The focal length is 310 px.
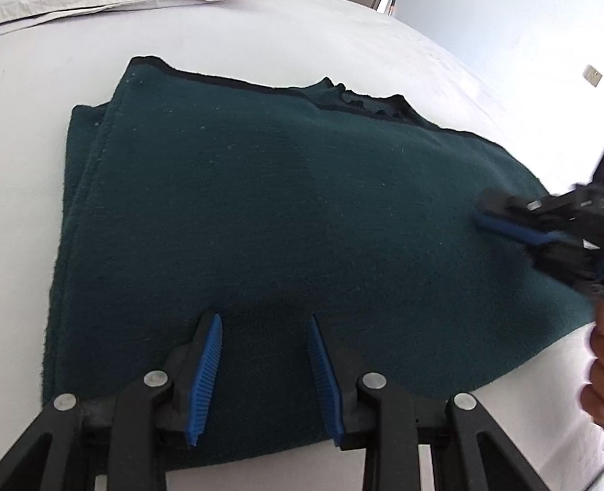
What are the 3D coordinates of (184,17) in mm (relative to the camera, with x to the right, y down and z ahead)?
(-169, -353, 358)

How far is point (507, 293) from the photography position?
16.8cm

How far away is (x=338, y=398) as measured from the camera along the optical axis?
0.237 ft

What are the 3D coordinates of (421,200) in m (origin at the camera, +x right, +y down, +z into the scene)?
(0.076, -0.028, 0.186)

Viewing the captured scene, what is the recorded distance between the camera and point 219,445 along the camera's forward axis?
0.085 m

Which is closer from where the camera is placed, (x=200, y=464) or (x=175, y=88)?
(x=200, y=464)

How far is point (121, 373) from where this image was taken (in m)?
0.084

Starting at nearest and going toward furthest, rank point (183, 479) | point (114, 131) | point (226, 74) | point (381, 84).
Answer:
1. point (183, 479)
2. point (114, 131)
3. point (226, 74)
4. point (381, 84)

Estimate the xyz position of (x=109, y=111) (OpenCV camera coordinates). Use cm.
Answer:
(-11.2, -8.1, 14.7)

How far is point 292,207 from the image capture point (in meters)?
0.147

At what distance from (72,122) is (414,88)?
1.471ft

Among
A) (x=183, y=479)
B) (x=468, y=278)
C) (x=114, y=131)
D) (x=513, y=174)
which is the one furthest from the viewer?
(x=513, y=174)

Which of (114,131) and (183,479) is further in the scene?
(114,131)

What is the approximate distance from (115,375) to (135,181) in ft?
0.285

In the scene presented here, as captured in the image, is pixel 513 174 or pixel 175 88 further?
pixel 513 174

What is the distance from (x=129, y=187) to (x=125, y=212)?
0.049ft

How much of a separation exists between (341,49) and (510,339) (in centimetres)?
46.4

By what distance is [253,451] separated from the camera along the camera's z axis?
8.7 centimetres

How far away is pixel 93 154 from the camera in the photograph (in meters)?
0.126

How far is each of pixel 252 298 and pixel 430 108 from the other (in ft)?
1.290

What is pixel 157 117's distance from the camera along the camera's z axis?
0.155m

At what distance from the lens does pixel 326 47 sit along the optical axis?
0.411 m

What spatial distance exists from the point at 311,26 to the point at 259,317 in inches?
22.21
